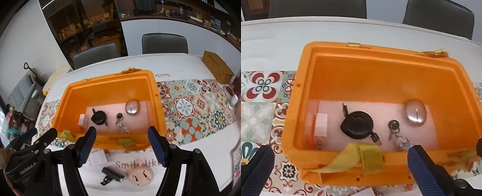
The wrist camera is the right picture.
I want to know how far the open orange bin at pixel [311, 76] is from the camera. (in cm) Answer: Around 24.7 cm
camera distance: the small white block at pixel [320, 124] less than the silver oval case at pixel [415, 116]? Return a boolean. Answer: True
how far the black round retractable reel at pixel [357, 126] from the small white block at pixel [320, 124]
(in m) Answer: Around 0.067 m
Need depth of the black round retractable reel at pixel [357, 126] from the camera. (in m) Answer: Around 0.318 m
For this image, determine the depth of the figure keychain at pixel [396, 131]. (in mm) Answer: Around 348 mm
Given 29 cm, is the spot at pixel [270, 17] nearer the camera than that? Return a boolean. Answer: False
